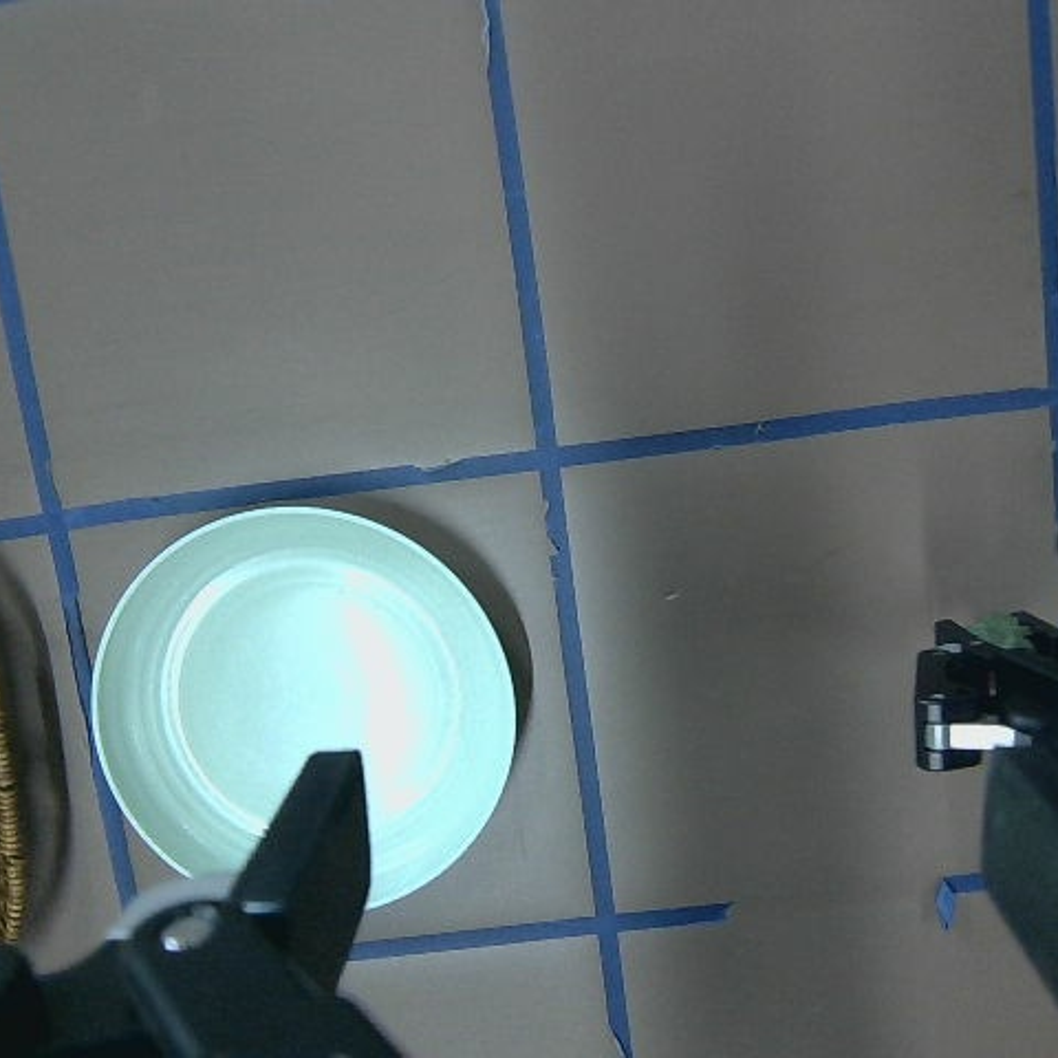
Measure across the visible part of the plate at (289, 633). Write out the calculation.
Physical size ≈ 19.7 cm
Opposite edges: (98, 663), (514, 738)
Apparent size = sqrt((514 - 98)^2 + (738 - 663)^2) = 423 px
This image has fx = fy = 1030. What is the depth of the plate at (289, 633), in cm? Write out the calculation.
Distance = focal length * physical size / apparent size = 1030 * 19.7 / 423 = 48.0 cm
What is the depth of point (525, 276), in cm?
47.3
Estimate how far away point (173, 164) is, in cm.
46.7
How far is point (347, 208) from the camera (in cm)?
46.9
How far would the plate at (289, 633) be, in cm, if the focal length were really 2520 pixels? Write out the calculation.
Distance = focal length * physical size / apparent size = 2520 * 19.7 / 423 = 117.4 cm
